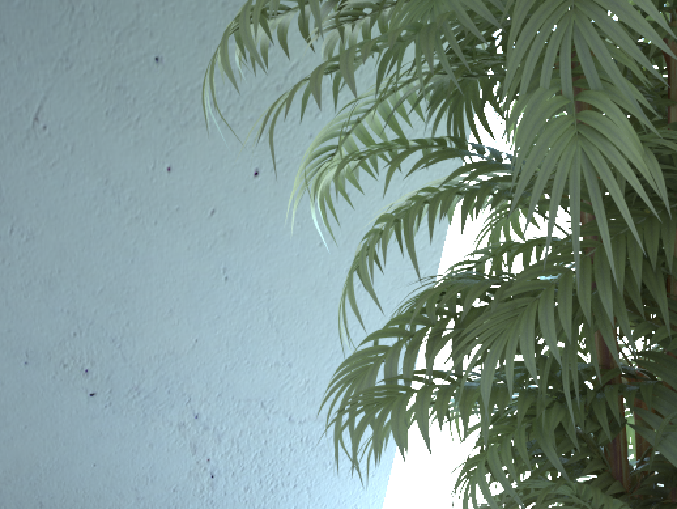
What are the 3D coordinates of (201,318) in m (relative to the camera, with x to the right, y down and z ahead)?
(-0.28, 0.13, 2.38)

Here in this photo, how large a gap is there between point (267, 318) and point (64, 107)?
64 cm

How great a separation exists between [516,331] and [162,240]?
47.9 inches

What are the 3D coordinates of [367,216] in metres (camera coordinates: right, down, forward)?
(0.06, -0.07, 2.30)

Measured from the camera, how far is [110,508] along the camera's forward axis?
106 inches

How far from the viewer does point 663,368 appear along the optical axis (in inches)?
49.8

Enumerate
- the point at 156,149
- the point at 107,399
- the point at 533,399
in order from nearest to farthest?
the point at 533,399 → the point at 156,149 → the point at 107,399

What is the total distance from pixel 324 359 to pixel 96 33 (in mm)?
907

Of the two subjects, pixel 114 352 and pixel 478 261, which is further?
pixel 114 352

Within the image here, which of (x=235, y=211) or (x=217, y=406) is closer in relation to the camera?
(x=235, y=211)

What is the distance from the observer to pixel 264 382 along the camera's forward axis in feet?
8.31

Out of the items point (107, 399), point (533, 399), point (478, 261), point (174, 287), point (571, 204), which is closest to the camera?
point (571, 204)

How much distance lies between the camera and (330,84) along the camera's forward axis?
2095 millimetres

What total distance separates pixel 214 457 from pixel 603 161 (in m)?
1.85

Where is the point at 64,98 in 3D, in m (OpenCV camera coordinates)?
(-0.47, -0.26, 2.01)

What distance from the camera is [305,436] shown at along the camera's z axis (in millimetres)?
2671

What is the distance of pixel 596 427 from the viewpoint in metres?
1.25

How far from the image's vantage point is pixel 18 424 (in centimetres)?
246

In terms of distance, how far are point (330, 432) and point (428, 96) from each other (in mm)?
1272

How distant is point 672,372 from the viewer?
1.26m

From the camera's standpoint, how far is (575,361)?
1.17m

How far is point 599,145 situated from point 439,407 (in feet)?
1.10

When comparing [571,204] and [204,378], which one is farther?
[204,378]
